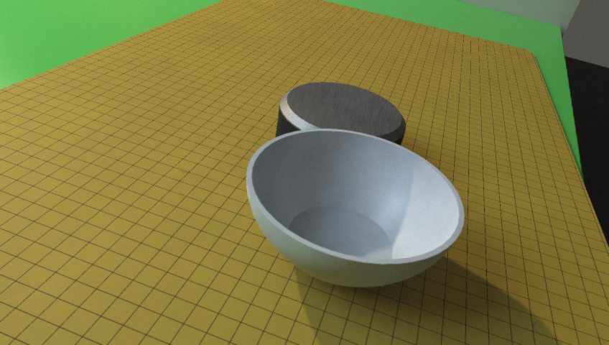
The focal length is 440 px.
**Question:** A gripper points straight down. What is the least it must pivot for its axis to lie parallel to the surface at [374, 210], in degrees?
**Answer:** 46 degrees

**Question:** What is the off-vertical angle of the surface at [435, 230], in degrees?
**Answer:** 30 degrees

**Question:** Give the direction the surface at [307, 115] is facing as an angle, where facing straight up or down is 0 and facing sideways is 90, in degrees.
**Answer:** 0 degrees

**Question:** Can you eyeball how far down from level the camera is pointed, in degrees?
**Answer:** 34 degrees

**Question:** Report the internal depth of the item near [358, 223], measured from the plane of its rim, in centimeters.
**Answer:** 3.6 cm

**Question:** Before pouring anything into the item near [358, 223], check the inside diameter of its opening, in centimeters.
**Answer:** 9.7 cm

